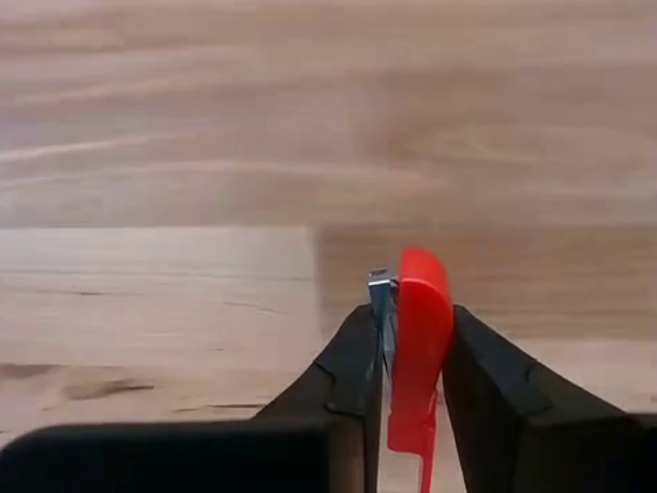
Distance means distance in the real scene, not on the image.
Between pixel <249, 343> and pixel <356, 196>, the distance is 5.4 centimetres.
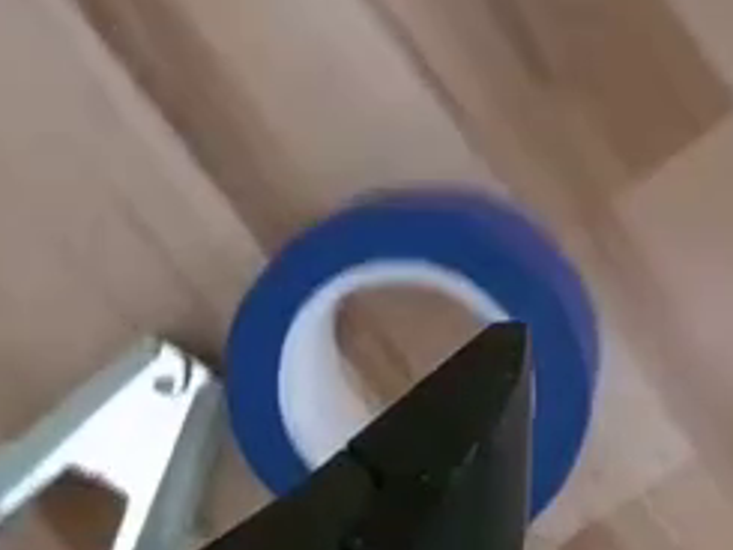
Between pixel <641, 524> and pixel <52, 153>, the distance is 13.0 centimetres.
